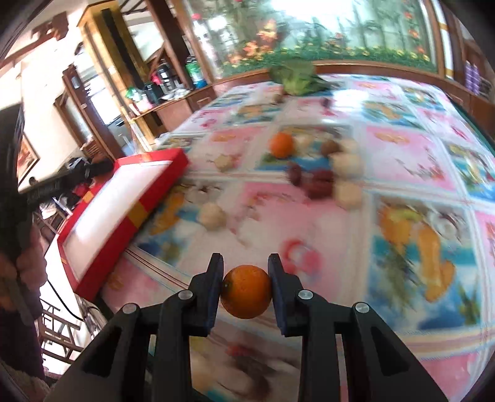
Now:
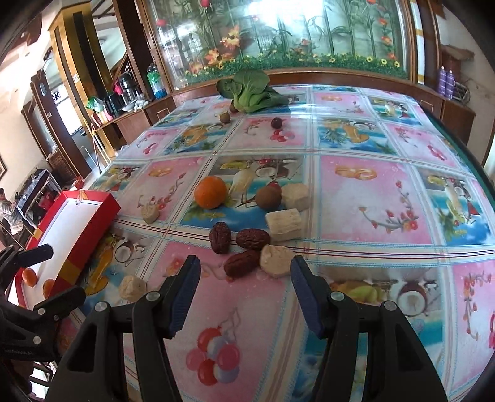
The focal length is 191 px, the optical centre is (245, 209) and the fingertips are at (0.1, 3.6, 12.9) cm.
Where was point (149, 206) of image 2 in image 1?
[223, 158]
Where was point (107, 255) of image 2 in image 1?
[178, 200]
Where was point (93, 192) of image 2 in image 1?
[161, 152]
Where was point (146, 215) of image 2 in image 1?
[220, 165]
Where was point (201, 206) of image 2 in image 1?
[274, 156]
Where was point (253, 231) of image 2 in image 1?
[322, 168]
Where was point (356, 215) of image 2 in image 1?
[397, 166]
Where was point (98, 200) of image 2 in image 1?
[165, 159]
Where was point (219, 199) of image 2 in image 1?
[290, 150]
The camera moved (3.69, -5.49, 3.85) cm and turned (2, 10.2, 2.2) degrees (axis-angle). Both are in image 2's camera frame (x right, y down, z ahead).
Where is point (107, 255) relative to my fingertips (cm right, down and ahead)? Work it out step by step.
In image 1: (178, 200)
Lens distortion: too large to triangulate
Estimated depth ≈ 18.0 cm
Right of the camera ≈ -16.5 cm
Down from the camera ≈ 5.6 cm
Offset = (right, down, depth) − fingertips = (-16.5, 5.6, 18.0) − (0.1, 3.6, 12.9) = (-16.6, 2.0, 5.1) cm
Between the fingers? no
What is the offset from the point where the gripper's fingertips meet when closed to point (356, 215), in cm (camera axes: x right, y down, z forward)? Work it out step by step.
In image 1: (397, 166)
Lens distortion: too large to triangulate
Estimated depth ≈ 15.2 cm
Right of the camera ≈ 10.1 cm
Down from the camera ≈ 0.6 cm
Offset = (right, down, depth) − fingertips = (10.1, 0.6, 15.2) − (0.1, 3.6, 12.9) = (10.0, -3.0, 2.3) cm
Between the fingers? no
